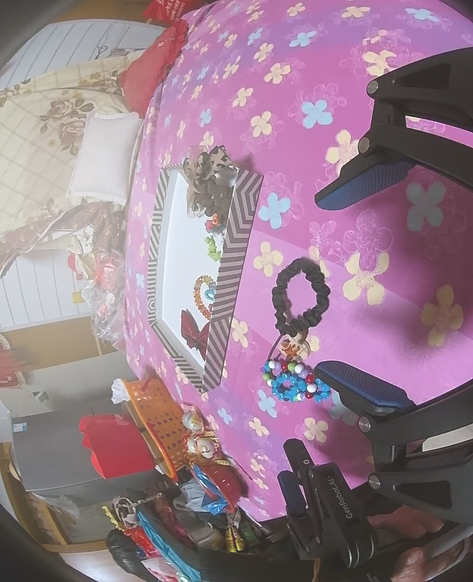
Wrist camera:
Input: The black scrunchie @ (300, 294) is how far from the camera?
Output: 21.9 cm
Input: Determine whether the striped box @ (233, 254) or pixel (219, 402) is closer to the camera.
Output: the striped box @ (233, 254)
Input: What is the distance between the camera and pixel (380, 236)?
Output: 15.5 cm
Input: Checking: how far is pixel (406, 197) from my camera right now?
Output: 13.4 cm
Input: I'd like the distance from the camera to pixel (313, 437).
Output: 22.7 cm
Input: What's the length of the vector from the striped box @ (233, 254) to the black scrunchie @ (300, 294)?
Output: 8.6 cm
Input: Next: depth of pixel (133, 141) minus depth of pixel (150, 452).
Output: 21.6 cm
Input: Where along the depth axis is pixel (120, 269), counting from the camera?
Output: 75.8 cm
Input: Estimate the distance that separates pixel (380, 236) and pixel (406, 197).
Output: 3.9 cm
